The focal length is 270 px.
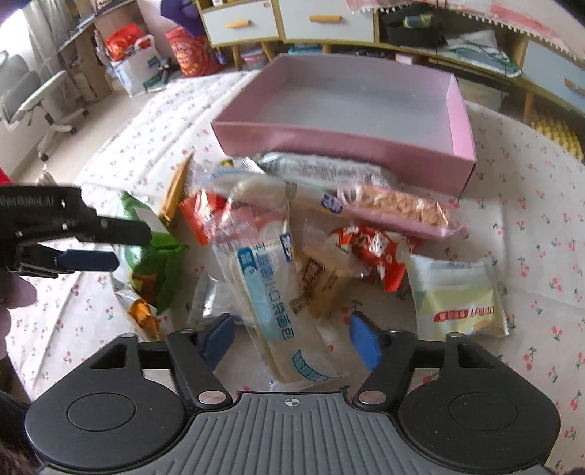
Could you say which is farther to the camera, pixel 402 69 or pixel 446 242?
pixel 402 69

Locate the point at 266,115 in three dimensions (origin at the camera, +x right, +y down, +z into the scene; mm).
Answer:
(-34, -175, 317)

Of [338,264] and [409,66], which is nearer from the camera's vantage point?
[338,264]

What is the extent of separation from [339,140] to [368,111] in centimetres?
12.8

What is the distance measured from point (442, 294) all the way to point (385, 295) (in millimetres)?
42

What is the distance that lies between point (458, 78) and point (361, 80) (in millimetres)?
752

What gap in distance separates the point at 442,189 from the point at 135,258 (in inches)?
9.93

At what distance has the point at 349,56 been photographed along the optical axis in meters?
0.300

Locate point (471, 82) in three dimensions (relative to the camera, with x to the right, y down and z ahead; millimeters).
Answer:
(649, -622, 694)

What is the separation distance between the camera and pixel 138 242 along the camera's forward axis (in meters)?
0.159

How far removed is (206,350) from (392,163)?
20.1cm

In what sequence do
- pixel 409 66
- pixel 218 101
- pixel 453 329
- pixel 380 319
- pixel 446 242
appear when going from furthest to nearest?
pixel 218 101 > pixel 409 66 > pixel 446 242 > pixel 380 319 > pixel 453 329

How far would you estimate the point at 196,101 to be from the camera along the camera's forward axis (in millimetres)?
383

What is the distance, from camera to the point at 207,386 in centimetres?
6.0

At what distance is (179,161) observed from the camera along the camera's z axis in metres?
0.299

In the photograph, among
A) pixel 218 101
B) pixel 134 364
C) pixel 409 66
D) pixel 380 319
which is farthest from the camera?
pixel 218 101

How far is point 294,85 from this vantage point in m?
0.349

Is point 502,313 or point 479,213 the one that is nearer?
point 502,313

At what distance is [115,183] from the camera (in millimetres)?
312

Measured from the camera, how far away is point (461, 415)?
1.73 inches

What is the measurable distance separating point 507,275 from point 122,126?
1.987ft

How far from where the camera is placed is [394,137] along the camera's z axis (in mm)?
267

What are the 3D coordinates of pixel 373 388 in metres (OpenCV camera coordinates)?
(0.020, 0.034, 0.060)
